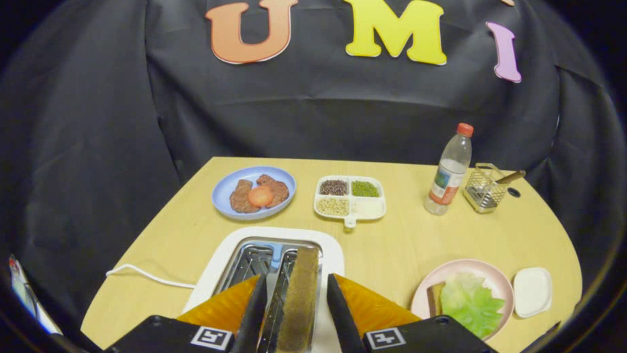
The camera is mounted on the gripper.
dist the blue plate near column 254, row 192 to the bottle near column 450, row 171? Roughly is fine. about 446 mm
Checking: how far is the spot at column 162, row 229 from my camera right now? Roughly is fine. about 401 mm
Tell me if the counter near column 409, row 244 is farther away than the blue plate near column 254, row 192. no
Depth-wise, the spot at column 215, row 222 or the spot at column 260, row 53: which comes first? the spot at column 215, row 222
